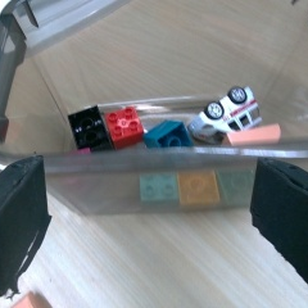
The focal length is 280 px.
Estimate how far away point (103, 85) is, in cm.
30.3
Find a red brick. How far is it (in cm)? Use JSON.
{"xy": [128, 125], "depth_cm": 26.9}
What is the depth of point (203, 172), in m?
0.134
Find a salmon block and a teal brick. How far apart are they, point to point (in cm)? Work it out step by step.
Salmon block: at (253, 135), depth ≈ 23.8 cm
Teal brick: at (169, 135), depth ≈ 25.6 cm
Difference in the image plane ≈ 6.9 cm
Depth difference = 25.6 - 23.8 = 1.8 cm
Straight-line distance = √(difference in the image plane² + depth difference²) = √(6.9² + 1.8²) = 7.1 cm
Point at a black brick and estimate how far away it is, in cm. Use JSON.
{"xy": [86, 128], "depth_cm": 27.5}
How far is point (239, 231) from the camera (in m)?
0.235
